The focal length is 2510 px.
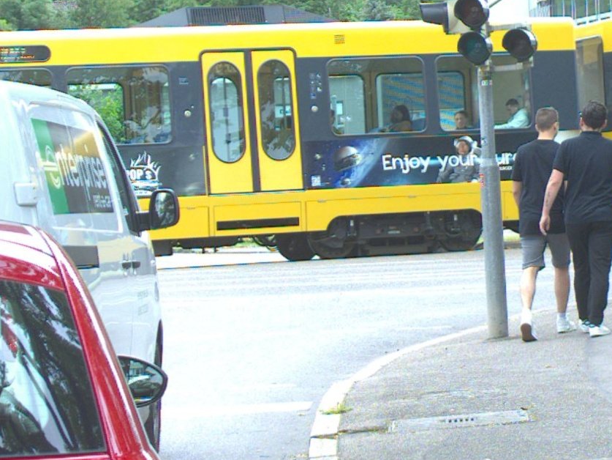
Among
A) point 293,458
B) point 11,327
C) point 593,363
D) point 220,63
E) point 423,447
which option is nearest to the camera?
point 11,327

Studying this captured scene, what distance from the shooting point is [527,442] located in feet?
41.8

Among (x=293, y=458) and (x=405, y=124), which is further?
(x=405, y=124)

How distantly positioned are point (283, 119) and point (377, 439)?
22458 millimetres

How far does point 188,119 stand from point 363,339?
14.3 m

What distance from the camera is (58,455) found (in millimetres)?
4995

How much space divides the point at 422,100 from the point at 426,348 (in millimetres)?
16128

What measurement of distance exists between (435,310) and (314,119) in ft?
38.1

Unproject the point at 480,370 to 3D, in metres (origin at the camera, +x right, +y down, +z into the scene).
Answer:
(1.22, 0.97, 17.44)

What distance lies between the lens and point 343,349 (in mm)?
20336

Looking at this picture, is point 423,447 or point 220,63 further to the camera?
point 220,63

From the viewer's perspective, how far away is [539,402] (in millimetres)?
14380

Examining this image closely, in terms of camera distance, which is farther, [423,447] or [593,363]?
[593,363]

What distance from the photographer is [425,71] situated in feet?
120

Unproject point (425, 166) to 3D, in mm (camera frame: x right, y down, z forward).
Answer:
(1731, -913, 36450)

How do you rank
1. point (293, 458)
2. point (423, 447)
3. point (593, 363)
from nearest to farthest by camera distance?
point (423, 447), point (293, 458), point (593, 363)

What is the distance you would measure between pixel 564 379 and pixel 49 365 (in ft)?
37.9

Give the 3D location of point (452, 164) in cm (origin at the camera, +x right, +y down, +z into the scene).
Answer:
(215, -95, 3663)

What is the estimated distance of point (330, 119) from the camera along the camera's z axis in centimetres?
3605

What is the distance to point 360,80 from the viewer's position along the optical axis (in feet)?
128

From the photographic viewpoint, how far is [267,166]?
1408 inches

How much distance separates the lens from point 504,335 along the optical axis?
68.7 feet

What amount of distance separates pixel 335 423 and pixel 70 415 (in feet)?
34.3
